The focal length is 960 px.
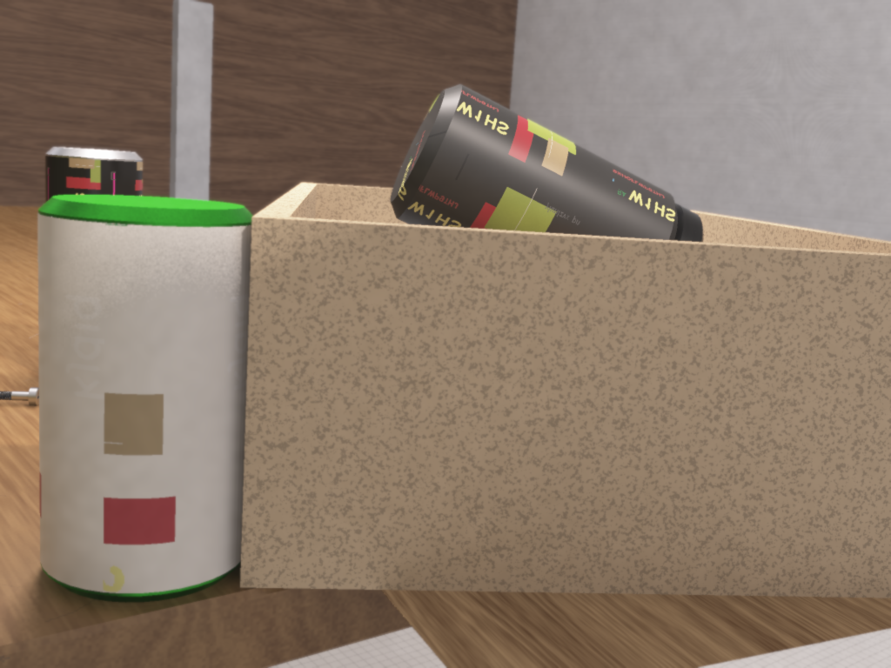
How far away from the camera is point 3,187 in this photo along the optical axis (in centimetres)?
317.1

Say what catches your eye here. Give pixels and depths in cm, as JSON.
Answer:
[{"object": "can", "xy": [142, 393], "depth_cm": 28.1}]

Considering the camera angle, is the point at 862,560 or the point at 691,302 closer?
the point at 691,302

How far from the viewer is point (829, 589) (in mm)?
335

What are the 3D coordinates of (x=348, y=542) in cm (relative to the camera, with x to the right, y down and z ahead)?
(-3.2, 6.8, 31.3)

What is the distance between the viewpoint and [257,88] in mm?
3751

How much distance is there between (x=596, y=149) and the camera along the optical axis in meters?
4.366

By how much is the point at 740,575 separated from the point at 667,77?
400.6cm

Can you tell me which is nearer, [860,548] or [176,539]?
[176,539]

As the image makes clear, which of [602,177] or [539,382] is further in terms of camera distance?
[602,177]

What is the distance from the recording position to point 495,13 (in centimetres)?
455.4

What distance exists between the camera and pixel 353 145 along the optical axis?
13.515 ft

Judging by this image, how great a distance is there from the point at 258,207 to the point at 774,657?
8.369ft

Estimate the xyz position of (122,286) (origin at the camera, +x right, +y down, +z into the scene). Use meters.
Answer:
(-0.093, -0.014, 0.275)

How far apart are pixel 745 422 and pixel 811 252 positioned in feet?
0.196

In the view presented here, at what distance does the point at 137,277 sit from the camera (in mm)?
275

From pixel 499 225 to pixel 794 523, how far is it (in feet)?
0.617

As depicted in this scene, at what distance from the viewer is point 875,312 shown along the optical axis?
318 millimetres
